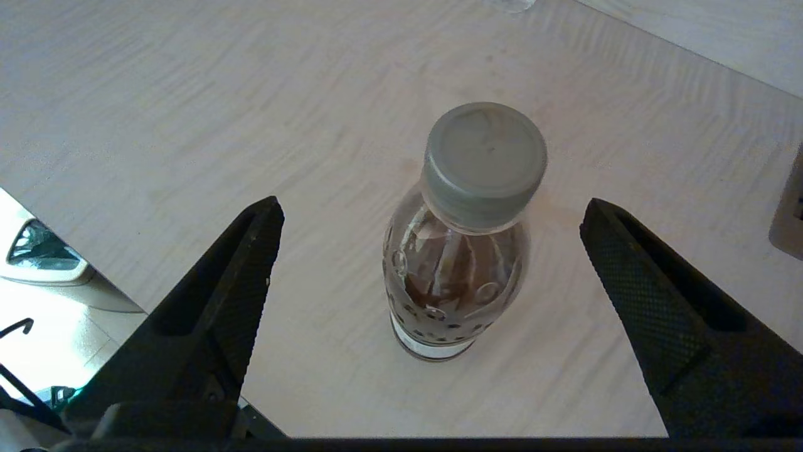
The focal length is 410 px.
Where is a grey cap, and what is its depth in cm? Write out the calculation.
Pixel: (483, 170)
Edge pixels: (456, 224), (506, 106)
Size in pixels = √((506 - 456)² + (224 - 106)²) = 128 px
Physical size ≈ 3.4 cm
Depth = focal length · physical size / size in pixels = 410 · 3.4 / 128 = 10.9 cm
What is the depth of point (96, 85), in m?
0.408
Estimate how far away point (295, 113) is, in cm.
38.9
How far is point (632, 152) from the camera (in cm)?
36.6
